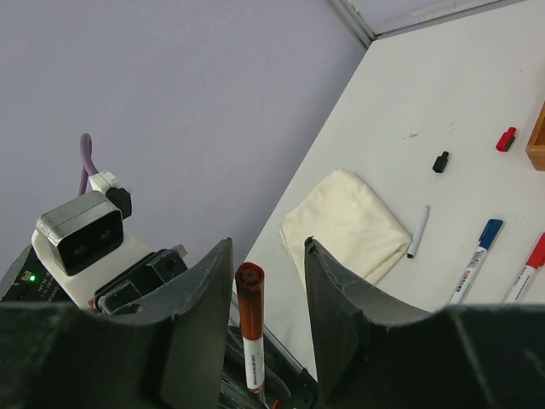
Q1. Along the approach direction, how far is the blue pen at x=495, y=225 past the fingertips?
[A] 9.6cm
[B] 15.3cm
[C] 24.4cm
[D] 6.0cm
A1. B

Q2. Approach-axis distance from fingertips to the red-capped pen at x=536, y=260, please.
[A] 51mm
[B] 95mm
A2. B

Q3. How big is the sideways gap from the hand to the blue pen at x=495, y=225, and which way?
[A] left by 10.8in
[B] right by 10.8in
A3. B

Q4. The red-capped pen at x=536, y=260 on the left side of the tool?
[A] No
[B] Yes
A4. A

